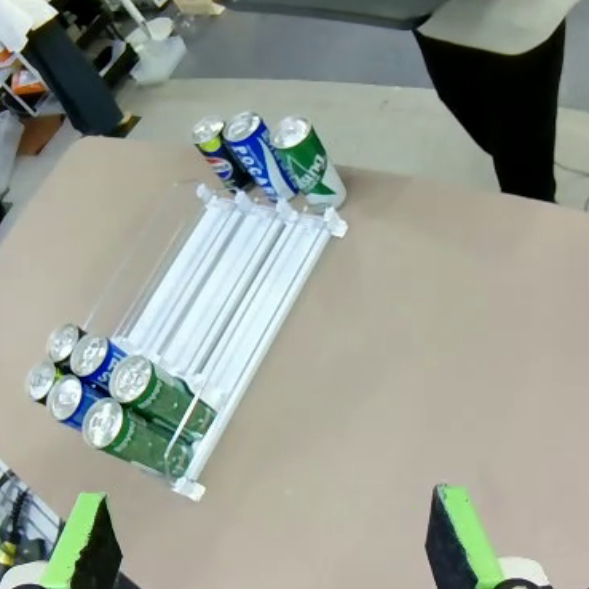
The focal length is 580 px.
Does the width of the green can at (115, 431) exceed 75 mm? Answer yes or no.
No.

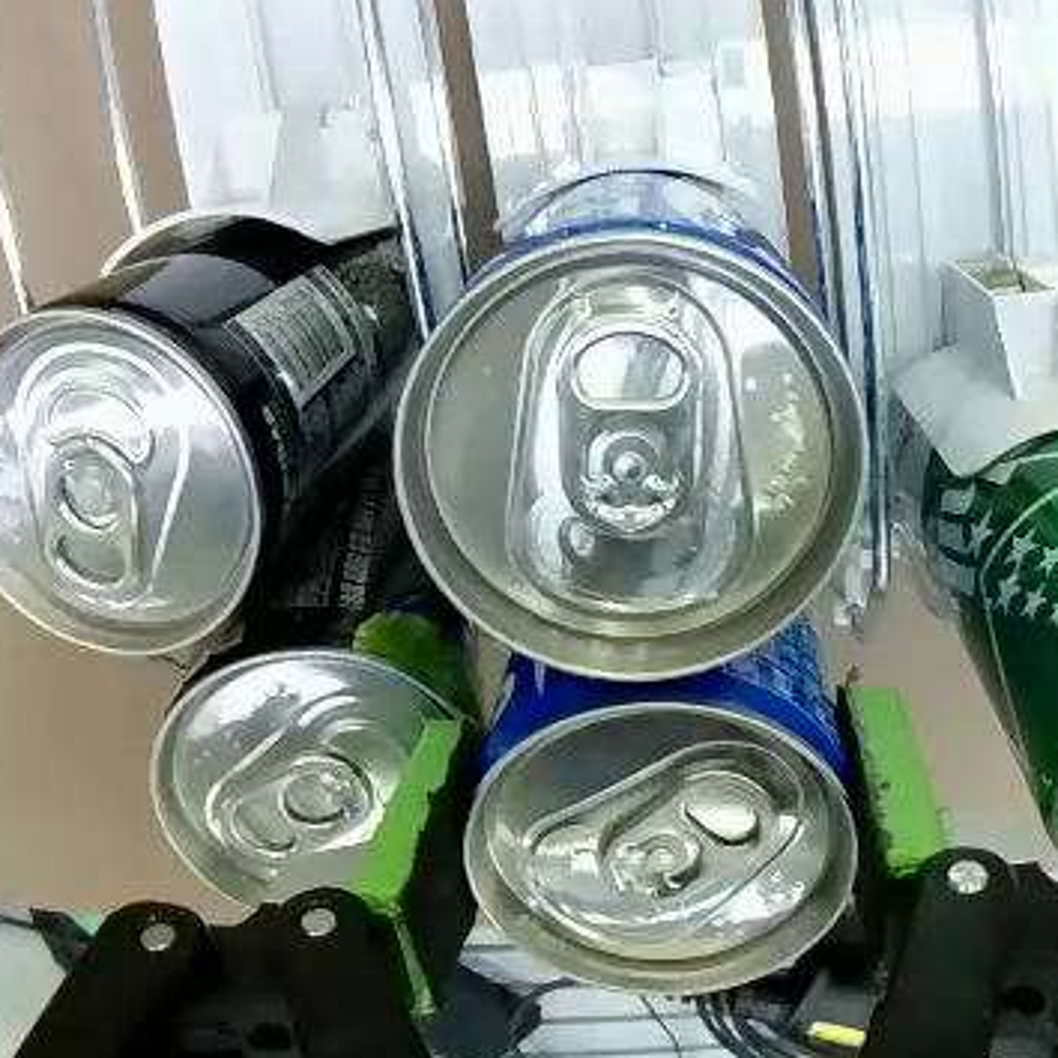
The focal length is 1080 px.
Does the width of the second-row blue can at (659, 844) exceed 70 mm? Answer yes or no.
No.

